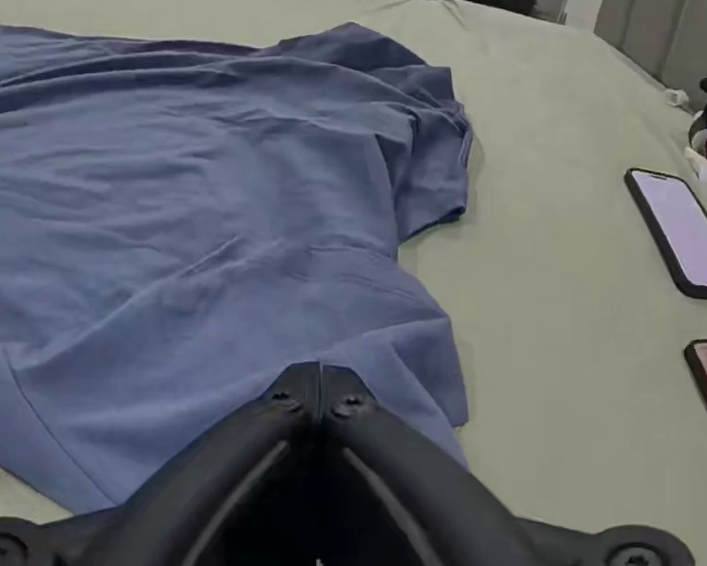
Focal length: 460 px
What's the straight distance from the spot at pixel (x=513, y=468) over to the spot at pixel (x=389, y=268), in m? 0.116 metres.
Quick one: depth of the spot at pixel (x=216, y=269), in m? 0.229 metres.
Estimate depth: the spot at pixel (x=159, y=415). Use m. 0.172 metres.
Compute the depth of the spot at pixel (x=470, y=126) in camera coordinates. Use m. 0.381 metres.
